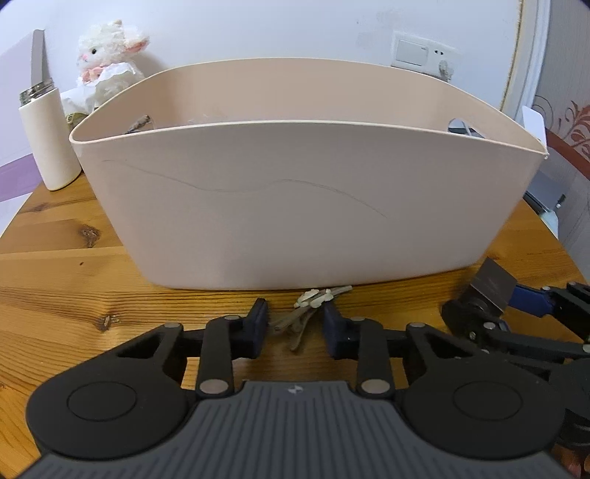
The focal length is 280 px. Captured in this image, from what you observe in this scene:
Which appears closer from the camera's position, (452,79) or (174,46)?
(174,46)

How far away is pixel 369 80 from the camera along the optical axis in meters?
0.249

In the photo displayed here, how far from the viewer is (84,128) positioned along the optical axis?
0.106 meters

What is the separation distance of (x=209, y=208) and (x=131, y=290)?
0.366 feet

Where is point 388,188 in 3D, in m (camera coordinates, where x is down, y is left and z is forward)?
(-0.023, -0.041, 0.115)

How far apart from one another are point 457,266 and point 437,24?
59.7 centimetres

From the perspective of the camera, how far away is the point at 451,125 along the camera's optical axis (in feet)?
0.803

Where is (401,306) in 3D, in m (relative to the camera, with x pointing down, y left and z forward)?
(0.044, -0.071, 0.173)

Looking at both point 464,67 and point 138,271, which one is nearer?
point 138,271

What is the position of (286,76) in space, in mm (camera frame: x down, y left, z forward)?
(-163, 10, 238)

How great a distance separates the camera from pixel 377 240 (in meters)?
0.143

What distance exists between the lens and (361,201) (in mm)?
120

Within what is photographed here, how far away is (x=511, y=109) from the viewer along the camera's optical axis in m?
0.556

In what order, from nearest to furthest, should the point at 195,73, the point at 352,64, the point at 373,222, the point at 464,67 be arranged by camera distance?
the point at 373,222, the point at 195,73, the point at 352,64, the point at 464,67

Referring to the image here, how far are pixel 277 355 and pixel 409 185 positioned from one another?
115mm

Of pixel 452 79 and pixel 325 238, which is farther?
pixel 452 79

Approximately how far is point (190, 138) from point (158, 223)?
0.052 meters

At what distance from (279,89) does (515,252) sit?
0.966 feet

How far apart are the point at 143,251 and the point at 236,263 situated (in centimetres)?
5.5

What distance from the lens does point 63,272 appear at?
0.177 metres

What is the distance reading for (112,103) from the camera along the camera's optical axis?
0.443ft

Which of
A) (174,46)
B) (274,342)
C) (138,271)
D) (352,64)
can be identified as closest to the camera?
(274,342)

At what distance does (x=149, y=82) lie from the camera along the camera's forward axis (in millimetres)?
184
